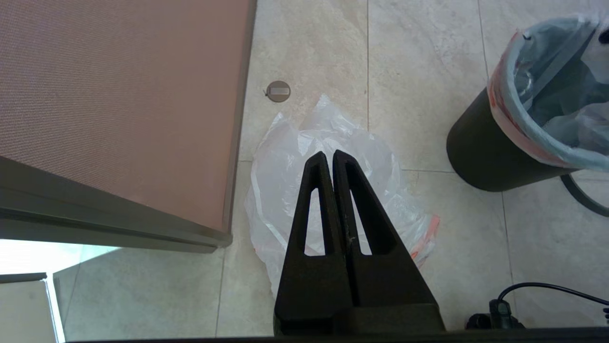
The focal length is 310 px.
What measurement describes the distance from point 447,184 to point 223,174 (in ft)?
1.660

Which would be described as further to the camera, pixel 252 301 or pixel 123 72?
pixel 252 301

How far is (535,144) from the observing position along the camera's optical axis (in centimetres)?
47.5

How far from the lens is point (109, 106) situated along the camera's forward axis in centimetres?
23.9

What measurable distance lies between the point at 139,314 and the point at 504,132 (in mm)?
754

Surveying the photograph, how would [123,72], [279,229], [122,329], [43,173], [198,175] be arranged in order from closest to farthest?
1. [43,173]
2. [123,72]
3. [198,175]
4. [279,229]
5. [122,329]

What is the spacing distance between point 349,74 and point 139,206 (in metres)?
0.672

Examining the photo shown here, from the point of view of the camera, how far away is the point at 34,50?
0.172 metres

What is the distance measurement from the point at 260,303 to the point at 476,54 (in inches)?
33.48

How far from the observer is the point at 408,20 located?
0.893 meters

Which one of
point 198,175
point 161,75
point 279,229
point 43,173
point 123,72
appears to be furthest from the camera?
point 279,229

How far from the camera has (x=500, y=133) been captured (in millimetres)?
553

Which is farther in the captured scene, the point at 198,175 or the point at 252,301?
the point at 252,301

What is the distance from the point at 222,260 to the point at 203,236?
0.220 metres

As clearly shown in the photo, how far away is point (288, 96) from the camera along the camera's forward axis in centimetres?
78.9

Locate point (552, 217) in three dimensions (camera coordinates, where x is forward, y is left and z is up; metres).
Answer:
(0.706, -0.563, -0.100)

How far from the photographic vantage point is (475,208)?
71.0 cm

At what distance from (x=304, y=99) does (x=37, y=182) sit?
66.2 centimetres

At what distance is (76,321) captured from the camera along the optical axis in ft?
1.994

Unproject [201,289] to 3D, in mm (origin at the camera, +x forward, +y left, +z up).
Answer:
(632, 209, -234)

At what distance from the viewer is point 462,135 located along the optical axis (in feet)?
2.264

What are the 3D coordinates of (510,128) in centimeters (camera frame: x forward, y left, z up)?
(50.0, -33.1, 7.4)

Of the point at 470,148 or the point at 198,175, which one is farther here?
the point at 470,148
